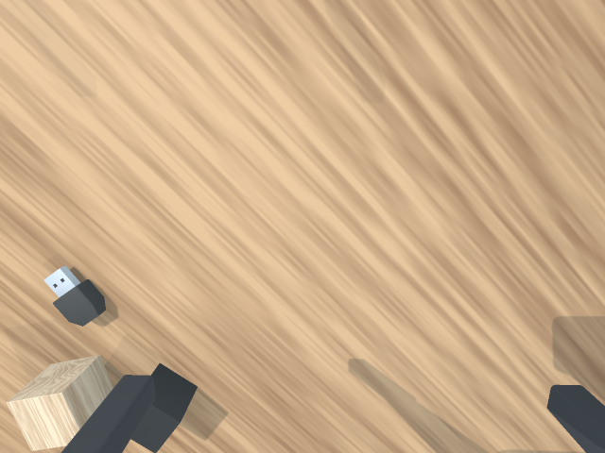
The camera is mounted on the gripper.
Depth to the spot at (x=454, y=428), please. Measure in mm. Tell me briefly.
Estimated at 199 mm.
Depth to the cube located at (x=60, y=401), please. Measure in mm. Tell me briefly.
Estimated at 170 mm.
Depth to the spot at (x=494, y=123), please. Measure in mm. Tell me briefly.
Estimated at 157 mm.
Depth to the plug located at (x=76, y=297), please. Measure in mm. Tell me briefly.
Estimated at 178 mm.
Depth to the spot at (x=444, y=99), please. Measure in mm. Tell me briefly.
Estimated at 155 mm.
